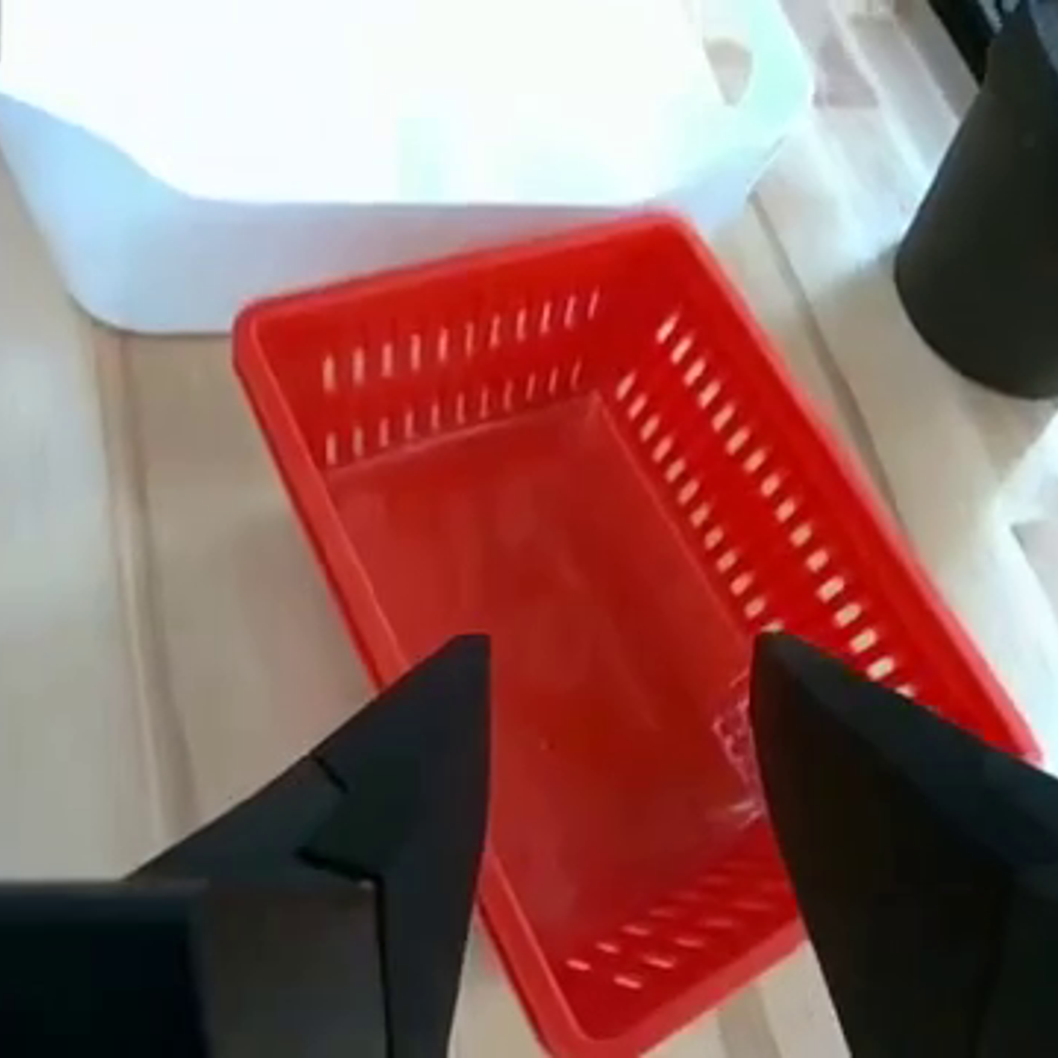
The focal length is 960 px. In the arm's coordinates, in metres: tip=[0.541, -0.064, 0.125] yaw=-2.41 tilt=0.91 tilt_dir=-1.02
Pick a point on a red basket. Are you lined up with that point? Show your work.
Red basket: at (606, 692)
Spot straight below the gripper: (479, 887)
Gap right in the picture ≈ 0.029 m
Gap up in the picture ≈ 0.047 m
Picture right, in the arm's axes = (cos(yaw), sin(yaw)) = (cos(-2.41), sin(-2.41)) = (-0.744, -0.668)
Picture up, in the arm's axes = (-sin(yaw), cos(yaw)) = (0.668, -0.744)
Move = gap right · picture right + gap up · picture up = 0.029 · (-0.744, -0.668) + 0.047 · (0.668, -0.744) = (0.010, -0.054) m
New position = tip + move = (0.541, -0.064) + (0.010, -0.054) = (0.551, -0.118) m
Length of the move = √(0.010² + (-0.054)²) = 0.055 m
Lined up (within 0.02 m)? 0.055 ≥ 0.02, so no
